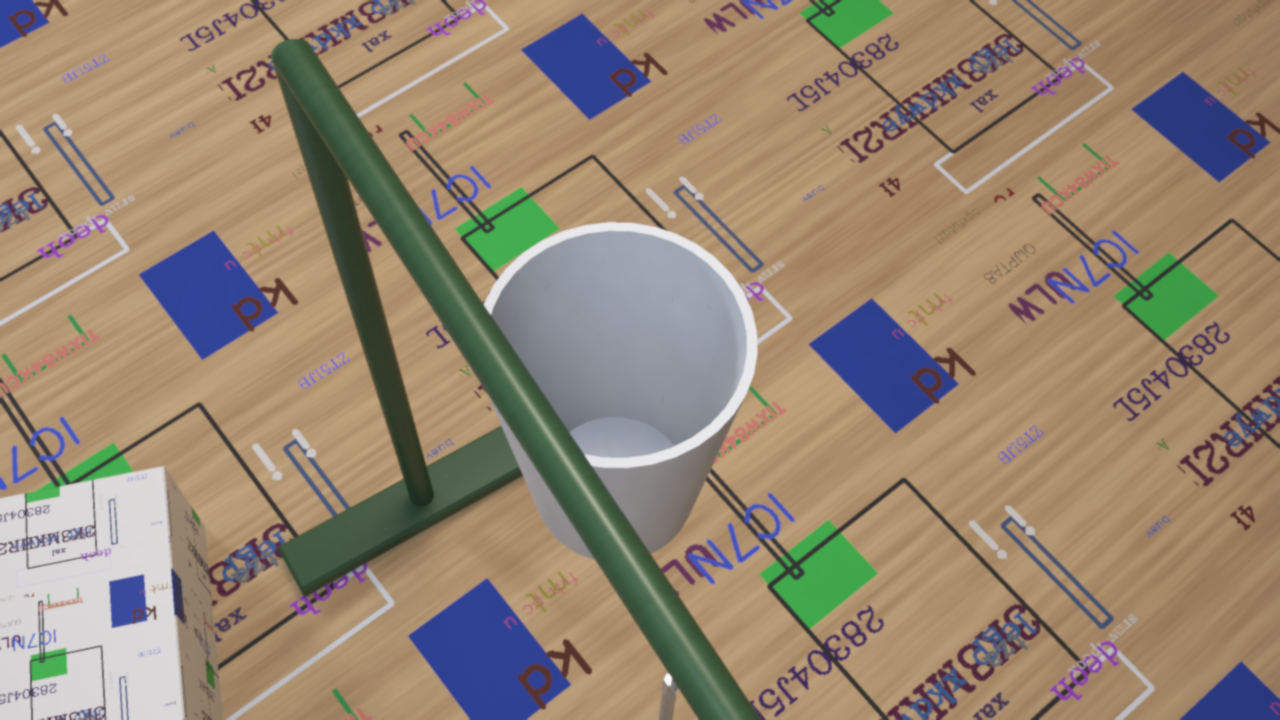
Prompt: Report the point-to-point distance between the cup @ column 630, row 364 and the surface at column 324, row 555. Report lengths in mm.
Response: roughly 324 mm

Prompt: Report the point-to-point distance between the surface at column 718, row 78 and the surface at column 1114, row 546. Report lengths in mm.
Response: roughly 388 mm

Prompt: Report the point-to-point distance between the surface at column 411, row 206 and the surface at column 97, row 415. Report lengths in mm.
Response: roughly 459 mm

Prompt: Report the point-to-point distance between the surface at column 284, row 546 and the surface at column 336, row 534. Report lengths in mm.
Response: roughly 28 mm

Prompt: The surface at column 284, row 546 vs the cup @ column 630, row 364: is the first one nearer the camera? (yes/no)
Response: No.

Prompt: Can you see whether the surface at column 718, row 78 or the surface at column 324, row 555 is farther from the camera?
Response: Looks like the surface at column 718, row 78.

